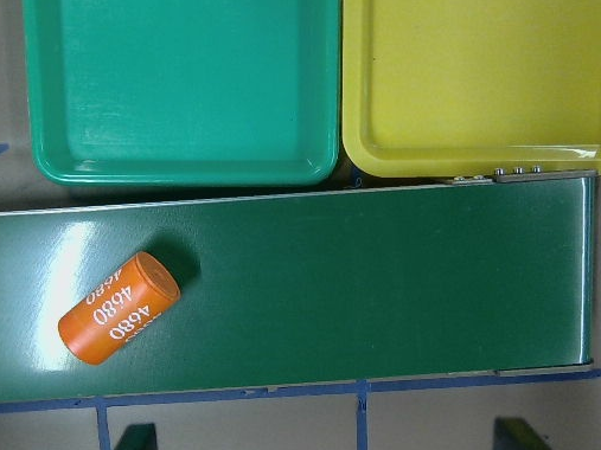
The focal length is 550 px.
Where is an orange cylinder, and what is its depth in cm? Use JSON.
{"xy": [140, 290], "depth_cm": 39.8}
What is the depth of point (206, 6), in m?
0.456
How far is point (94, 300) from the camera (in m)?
0.405
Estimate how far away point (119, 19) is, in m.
0.456
